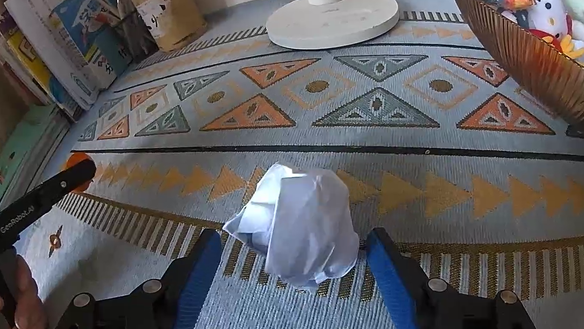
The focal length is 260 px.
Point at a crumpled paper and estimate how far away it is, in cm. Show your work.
Pixel: (299, 225)
Endpoints: (267, 272), (341, 180)
Apparent size = √((341 − 267)² + (272 − 180)²) = 118 px
Actual size ≈ 4.9 cm
Distance from the camera = focal length × actual size ÷ apparent size = 260 × 4.9 ÷ 118 = 10.8 cm
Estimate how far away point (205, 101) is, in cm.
25.2
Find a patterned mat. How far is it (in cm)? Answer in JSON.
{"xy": [374, 119], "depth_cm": 17.8}
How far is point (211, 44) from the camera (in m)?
0.34
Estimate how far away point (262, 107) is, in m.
0.22
